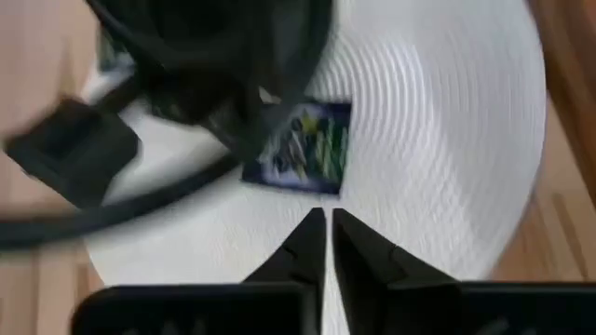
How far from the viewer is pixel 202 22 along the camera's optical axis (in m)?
0.129

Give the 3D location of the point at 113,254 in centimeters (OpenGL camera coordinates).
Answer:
(-15.5, -7.0, -24.3)

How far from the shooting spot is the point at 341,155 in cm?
20.2

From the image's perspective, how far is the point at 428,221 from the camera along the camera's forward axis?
179mm

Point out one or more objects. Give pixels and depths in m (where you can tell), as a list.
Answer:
- sachet [303,148]: 0.210 m
- black cable [159,201]

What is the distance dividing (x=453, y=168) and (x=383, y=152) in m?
0.043

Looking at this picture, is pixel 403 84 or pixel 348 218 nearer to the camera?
pixel 348 218

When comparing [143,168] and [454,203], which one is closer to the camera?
[454,203]

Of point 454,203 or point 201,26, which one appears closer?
point 201,26

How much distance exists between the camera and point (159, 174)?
0.245 m

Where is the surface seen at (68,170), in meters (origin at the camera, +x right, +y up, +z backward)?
(-0.093, -0.001, -0.117)

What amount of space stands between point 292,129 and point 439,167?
100mm

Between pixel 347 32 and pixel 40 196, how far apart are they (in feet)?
1.037

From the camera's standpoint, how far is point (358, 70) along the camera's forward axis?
0.212m

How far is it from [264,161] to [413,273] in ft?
0.549

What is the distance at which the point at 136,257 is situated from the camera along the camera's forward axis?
236mm

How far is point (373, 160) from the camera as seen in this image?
19.6cm

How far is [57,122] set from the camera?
0.432 feet
